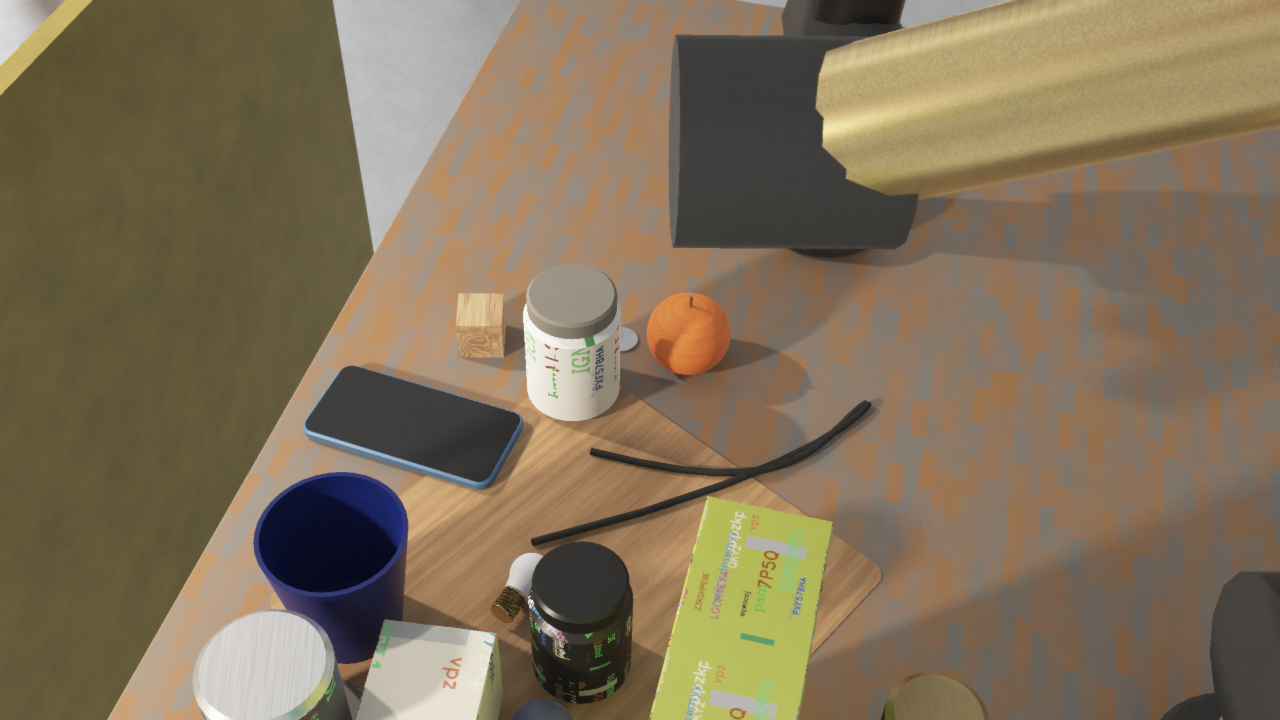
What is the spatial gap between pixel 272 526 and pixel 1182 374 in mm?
674

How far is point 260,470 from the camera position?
3.107ft

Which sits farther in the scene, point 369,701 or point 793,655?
point 369,701

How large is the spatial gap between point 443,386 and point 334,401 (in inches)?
3.14

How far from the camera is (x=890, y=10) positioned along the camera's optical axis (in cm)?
96.9

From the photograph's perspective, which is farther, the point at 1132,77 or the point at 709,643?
the point at 709,643

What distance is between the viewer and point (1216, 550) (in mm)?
919

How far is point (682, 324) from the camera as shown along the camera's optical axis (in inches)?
38.53

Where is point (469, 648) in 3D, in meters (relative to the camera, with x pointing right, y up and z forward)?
(-0.097, -0.164, 0.772)

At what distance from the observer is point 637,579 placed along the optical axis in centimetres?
89.2

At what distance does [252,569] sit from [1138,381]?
65.6cm

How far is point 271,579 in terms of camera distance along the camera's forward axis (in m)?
0.772

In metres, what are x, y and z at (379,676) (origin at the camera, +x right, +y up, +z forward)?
(-0.146, -0.177, 0.758)

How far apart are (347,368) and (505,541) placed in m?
0.194

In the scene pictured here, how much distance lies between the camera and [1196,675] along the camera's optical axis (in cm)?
85.4

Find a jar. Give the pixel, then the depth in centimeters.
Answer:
(581, 622), 76.1 centimeters

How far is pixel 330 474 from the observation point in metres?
0.824

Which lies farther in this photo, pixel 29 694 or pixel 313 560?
pixel 29 694
